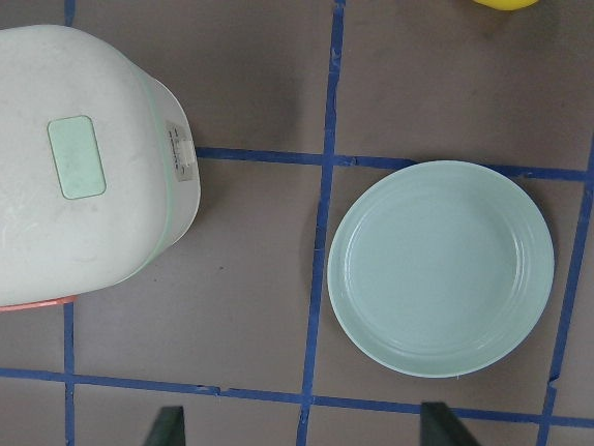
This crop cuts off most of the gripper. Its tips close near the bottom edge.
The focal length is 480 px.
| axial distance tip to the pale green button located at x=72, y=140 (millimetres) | 122 |
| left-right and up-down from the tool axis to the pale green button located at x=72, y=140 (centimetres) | left by 12.2 and up by 10.9 |
